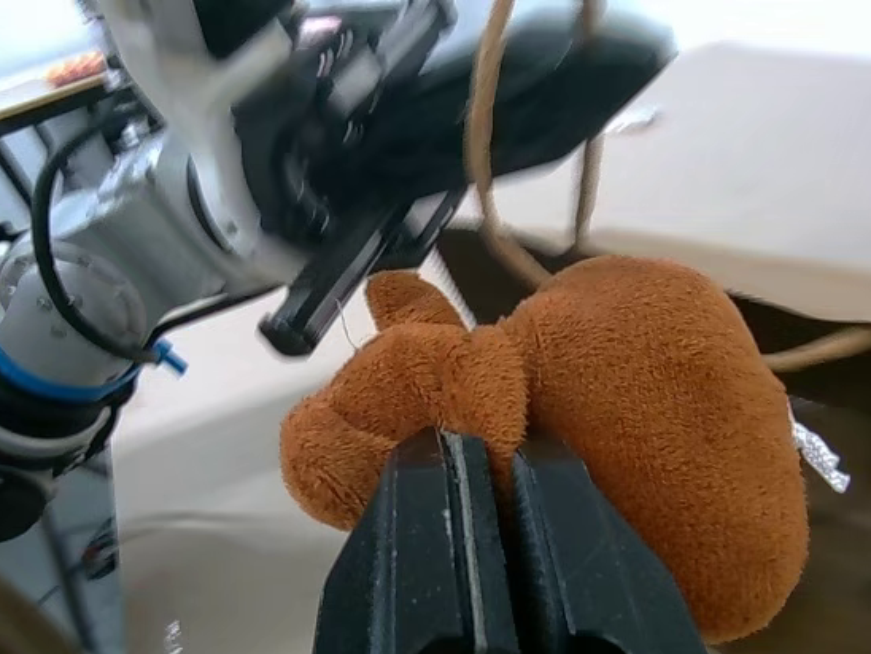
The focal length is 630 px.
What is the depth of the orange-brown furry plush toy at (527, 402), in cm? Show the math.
Real size ≈ 7.4 cm
Opposite edges: (359, 350), (803, 487)
Size in the image = √((803 − 359)² + (487 − 350)²) = 465 px
Distance = focal length × real size / size in the image = 630 × 7.4 / 465 = 10.0 cm
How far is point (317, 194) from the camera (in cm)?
16.1
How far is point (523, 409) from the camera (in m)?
0.097
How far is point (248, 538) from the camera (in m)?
0.314
